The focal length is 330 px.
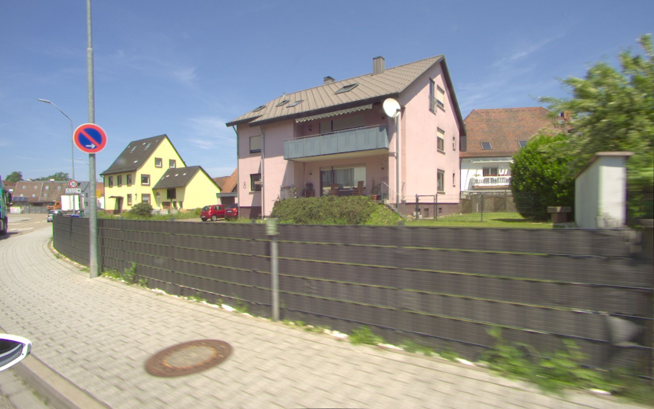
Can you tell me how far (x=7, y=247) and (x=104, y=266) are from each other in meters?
9.58

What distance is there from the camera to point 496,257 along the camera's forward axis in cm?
285

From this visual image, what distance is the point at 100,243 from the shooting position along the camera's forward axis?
761 cm

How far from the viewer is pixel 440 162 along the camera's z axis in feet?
79.3

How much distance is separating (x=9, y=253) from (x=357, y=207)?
13490mm

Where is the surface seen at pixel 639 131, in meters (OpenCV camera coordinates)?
(5.85, -1.42, 6.26)

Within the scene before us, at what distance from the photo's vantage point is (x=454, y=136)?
27.4 m

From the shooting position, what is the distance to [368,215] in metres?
16.4

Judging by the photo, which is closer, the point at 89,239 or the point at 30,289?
the point at 30,289

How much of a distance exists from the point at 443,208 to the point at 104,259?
2213cm

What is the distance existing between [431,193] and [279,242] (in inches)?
785

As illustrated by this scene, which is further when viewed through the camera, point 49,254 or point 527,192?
point 527,192

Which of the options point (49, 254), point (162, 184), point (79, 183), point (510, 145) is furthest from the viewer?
point (162, 184)

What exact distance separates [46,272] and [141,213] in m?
27.8

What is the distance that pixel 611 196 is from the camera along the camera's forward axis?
199 inches

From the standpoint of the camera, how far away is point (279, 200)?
22730mm

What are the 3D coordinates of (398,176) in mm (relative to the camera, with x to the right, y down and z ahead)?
(3711, -1743, 17561)

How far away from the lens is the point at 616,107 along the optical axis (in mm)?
6156

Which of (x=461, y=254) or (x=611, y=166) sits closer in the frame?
(x=461, y=254)

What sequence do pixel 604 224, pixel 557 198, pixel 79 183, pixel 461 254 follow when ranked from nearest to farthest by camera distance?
pixel 461 254, pixel 604 224, pixel 557 198, pixel 79 183

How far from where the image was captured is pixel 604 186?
16.7 ft

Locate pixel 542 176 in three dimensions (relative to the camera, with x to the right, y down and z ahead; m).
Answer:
(8.94, -1.37, 13.92)

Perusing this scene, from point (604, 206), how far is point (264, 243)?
5113 mm
